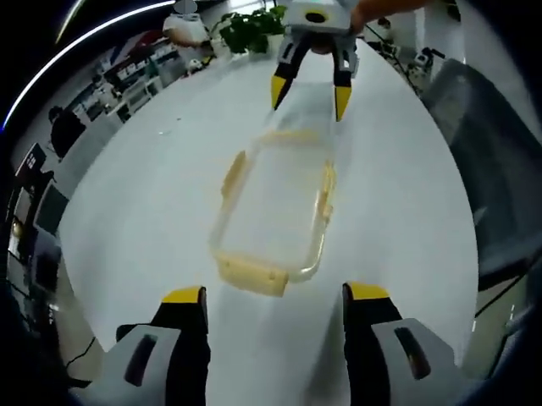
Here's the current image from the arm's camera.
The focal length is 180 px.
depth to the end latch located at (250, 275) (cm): 14.4
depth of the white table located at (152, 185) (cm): 24.8
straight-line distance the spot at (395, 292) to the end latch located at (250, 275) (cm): 13.2
